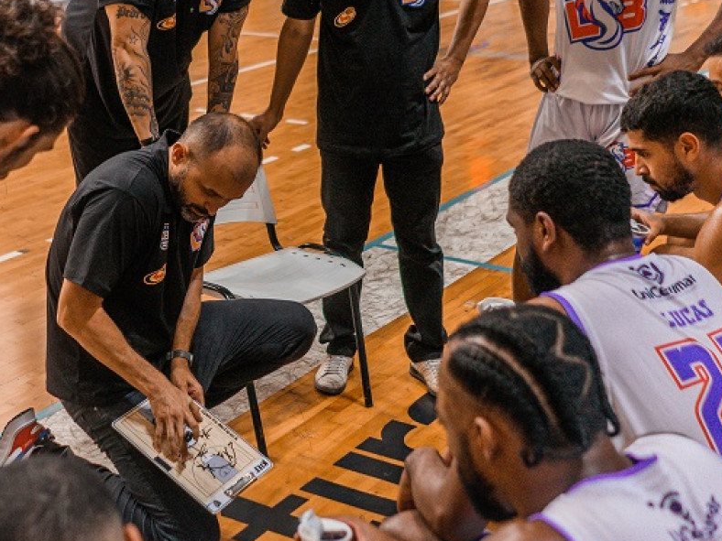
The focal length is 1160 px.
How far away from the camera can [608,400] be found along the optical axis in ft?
7.10

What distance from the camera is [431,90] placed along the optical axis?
15.2ft

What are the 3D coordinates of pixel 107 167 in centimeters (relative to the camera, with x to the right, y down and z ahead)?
(-76, -31, 342)

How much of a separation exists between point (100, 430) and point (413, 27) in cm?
204

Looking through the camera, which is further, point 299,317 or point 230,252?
point 230,252

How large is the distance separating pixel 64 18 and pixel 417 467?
306cm

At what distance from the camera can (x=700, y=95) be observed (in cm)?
351

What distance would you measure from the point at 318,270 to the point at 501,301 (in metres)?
1.13

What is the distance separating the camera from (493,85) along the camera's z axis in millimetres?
9718

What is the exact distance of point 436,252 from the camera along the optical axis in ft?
15.2

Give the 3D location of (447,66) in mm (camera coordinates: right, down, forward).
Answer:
(330, -804, 4670)

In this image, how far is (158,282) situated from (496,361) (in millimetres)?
1922

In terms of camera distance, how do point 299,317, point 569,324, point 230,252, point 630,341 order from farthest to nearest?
point 230,252
point 299,317
point 630,341
point 569,324

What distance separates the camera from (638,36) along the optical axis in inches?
191

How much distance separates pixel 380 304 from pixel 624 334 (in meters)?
3.05

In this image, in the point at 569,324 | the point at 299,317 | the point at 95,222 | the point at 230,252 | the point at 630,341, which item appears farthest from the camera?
the point at 230,252

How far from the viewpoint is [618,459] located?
194 cm

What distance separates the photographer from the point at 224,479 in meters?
3.32

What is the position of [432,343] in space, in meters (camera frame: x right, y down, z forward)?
(0.27, 0.29, 4.73)

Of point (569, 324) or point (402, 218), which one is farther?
point (402, 218)

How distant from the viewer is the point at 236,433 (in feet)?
12.8

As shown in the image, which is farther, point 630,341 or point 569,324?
point 630,341

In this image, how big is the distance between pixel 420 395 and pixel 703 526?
2.83 meters
